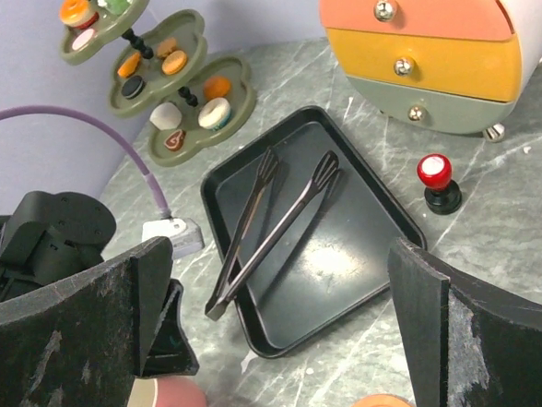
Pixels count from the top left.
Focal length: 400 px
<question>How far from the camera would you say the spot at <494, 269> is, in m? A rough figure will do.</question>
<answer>about 0.41 m</answer>
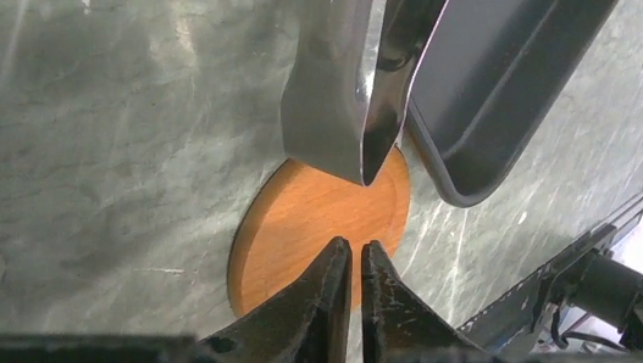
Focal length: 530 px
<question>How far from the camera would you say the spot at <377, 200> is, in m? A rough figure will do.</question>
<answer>about 0.21 m</answer>
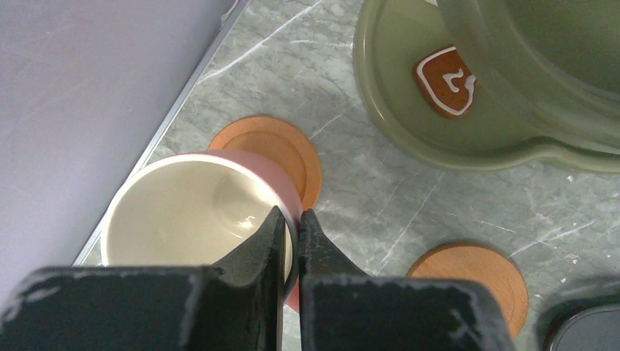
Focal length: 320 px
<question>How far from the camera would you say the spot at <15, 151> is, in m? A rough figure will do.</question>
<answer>about 0.17 m</answer>
